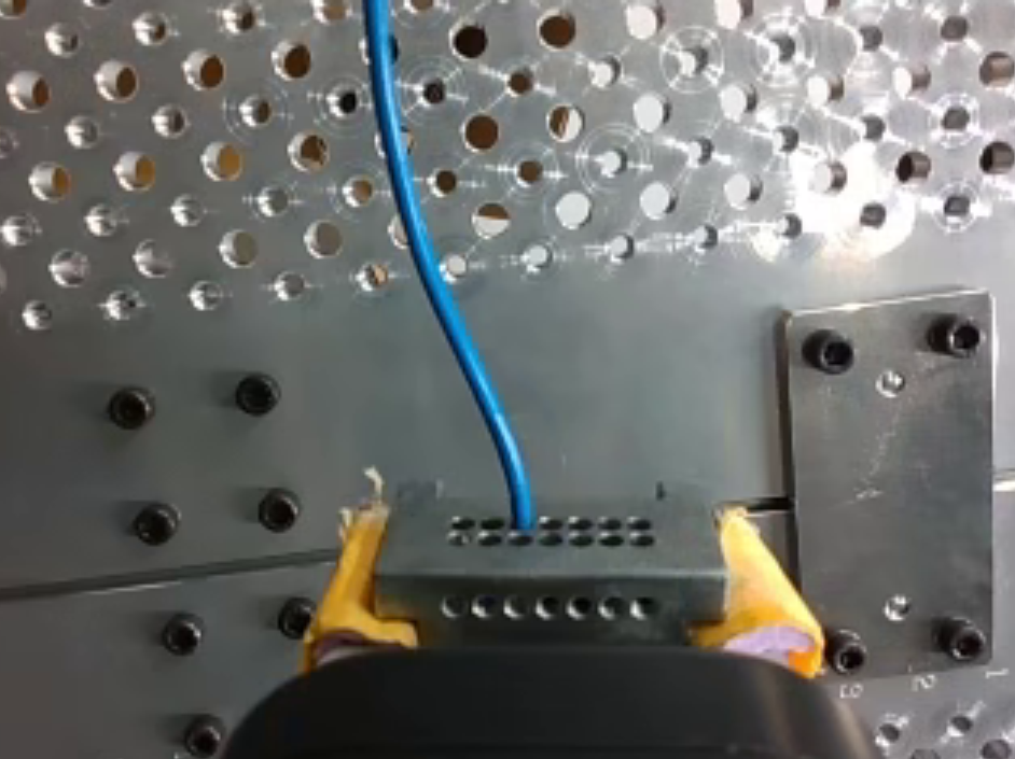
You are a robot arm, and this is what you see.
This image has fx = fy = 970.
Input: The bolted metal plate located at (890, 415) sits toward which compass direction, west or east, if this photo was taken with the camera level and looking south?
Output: west
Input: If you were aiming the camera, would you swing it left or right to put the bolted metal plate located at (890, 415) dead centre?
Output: right
